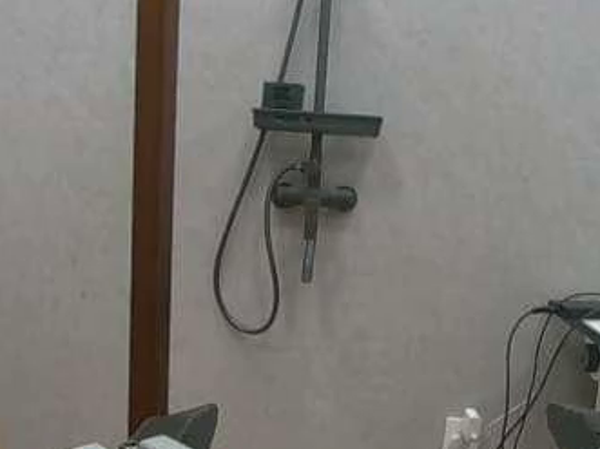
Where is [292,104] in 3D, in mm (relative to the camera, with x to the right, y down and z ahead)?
(-14, -259, 1562)

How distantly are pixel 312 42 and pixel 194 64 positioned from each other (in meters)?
0.275

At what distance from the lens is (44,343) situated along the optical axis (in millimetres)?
1744

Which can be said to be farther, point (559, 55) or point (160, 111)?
point (559, 55)

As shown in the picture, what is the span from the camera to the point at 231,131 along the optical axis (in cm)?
168.3

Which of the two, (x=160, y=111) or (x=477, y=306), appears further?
(x=477, y=306)

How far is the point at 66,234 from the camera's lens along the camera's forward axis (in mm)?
1722

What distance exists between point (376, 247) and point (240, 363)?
0.429 m

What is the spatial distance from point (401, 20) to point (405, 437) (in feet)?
3.247

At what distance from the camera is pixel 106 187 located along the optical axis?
1.709 meters

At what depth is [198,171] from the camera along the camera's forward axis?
5.557 ft

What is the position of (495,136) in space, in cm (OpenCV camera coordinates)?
(45.7, -20.5, 165.1)

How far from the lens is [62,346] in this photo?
1.742 metres

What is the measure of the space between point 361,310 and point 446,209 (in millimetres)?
314

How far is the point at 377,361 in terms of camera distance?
5.593ft

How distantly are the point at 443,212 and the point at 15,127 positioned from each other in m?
1.015

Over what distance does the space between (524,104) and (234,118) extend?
67.3cm

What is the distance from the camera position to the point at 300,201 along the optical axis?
1620 mm

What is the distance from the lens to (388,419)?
5.622 feet

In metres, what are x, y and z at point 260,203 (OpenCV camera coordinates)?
(-0.091, -0.048, 1.685)
